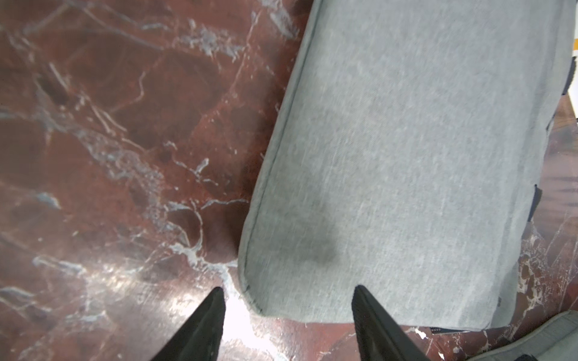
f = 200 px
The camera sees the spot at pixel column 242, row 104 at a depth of 120 millimeters.
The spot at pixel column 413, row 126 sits 115 millimeters from the camera.
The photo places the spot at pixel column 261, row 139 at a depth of 126 millimeters.
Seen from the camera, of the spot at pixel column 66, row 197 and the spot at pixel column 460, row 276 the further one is the spot at pixel column 460, row 276.
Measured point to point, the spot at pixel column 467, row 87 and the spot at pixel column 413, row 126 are 51 millimeters apart.
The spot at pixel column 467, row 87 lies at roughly 127 millimeters from the camera.
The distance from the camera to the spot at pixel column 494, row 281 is 163 millimeters.
